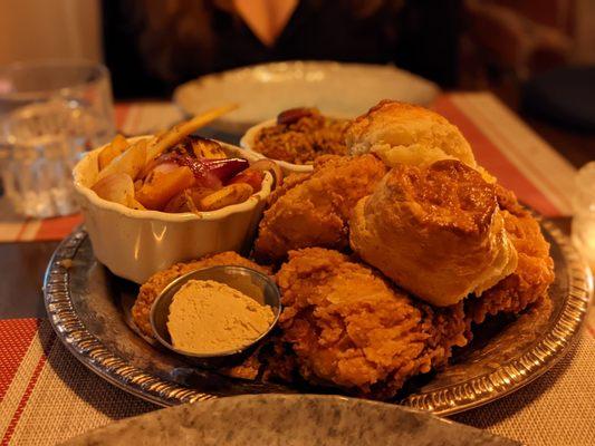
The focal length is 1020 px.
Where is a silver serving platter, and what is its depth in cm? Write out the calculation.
Location: (179, 381)
Edges: (54, 328), (572, 341)
Span in pixels = √((572 - 54)² + (341 - 328)²) = 518 px
Physical span ≈ 28.4 cm
Depth = focal length · physical span / span in pixels = 1020 · 28.4 / 518 = 55.9 cm
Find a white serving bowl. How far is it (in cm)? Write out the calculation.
Location: (162, 230)
Edges: (86, 225), (256, 225)
Span in pixels = 256 - 86 = 170 px
Physical span ≈ 10.1 cm
Depth = focal length · physical span / span in pixels = 1020 · 10.1 / 170 = 60.6 cm
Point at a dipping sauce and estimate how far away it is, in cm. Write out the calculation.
Location: (214, 318)
Edges: (169, 317), (274, 319)
Span in pixels = √((274 - 169)² + (319 - 317)²) = 105 px
Physical span ≈ 5.7 cm
Depth = focal length · physical span / span in pixels = 1020 · 5.7 / 105 = 55.4 cm
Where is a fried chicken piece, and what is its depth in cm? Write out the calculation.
Location: (360, 326)
Edges: (281, 292), (444, 361)
Span in pixels = √((444 - 281)² + (361 - 292)²) = 177 px
Physical span ≈ 9.2 cm
Depth = focal length · physical span / span in pixels = 1020 · 9.2 / 177 = 53.0 cm
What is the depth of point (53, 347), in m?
0.598
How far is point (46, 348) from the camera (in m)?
0.599
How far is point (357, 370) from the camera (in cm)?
51.2
